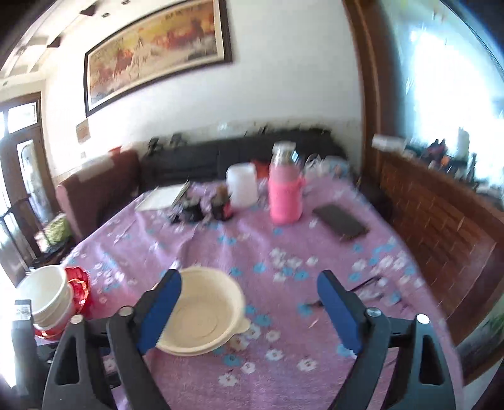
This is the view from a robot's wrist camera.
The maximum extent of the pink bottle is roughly 194 millimeters.
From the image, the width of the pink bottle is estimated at 81 millimeters.
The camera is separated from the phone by 434 millimeters.
